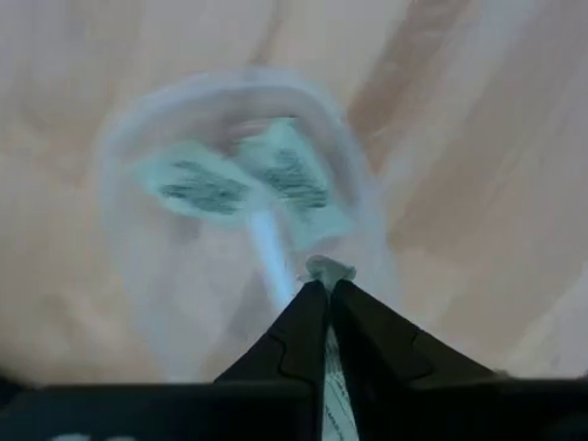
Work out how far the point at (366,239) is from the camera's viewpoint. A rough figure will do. 20 cm.
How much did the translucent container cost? The photo can't show what the container cost.
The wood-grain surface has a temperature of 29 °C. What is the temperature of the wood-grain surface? 29 °C
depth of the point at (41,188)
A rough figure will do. 19 cm.
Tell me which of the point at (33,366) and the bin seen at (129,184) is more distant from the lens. The point at (33,366).
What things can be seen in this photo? Dark gripper fingers, small pale green packets with dark print, a whitish translucent container, a pale stick-like item and a wood-grain surface.
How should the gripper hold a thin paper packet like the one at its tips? Gently, with a light pinch
